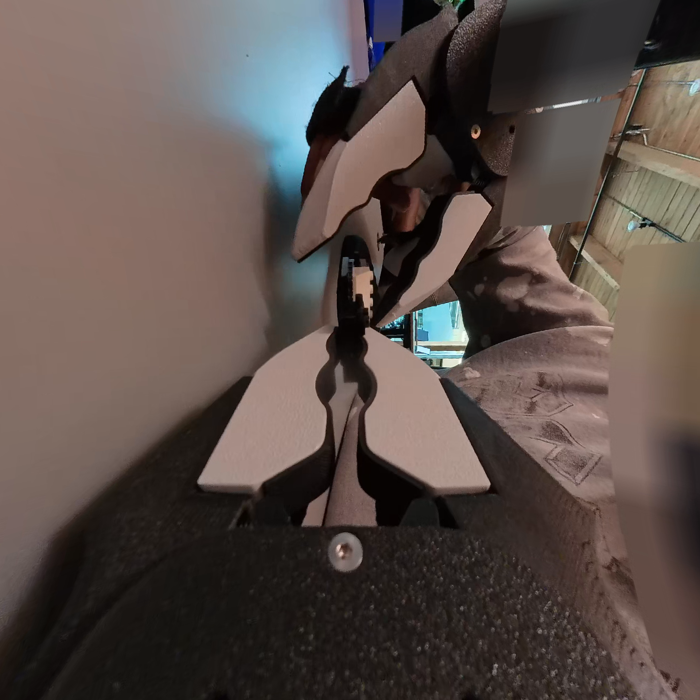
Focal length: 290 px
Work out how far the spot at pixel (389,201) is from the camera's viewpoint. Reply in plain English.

In camera coordinates, the spot at pixel (389,201) has a depth of 19.8 centimetres.

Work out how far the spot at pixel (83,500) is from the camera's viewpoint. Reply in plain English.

In camera coordinates, the spot at pixel (83,500) has a depth of 7.1 centimetres.

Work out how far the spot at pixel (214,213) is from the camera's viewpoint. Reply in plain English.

In camera coordinates, the spot at pixel (214,213) has a depth of 11.6 centimetres.

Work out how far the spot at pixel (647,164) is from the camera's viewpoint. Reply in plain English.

In camera coordinates, the spot at pixel (647,164) has a depth of 305.3 centimetres.

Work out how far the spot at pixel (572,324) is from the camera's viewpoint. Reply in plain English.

In camera coordinates, the spot at pixel (572,324) has a depth of 34.7 centimetres.

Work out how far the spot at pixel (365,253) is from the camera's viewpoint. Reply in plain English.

In camera coordinates, the spot at pixel (365,253) has a depth of 16.3 centimetres.

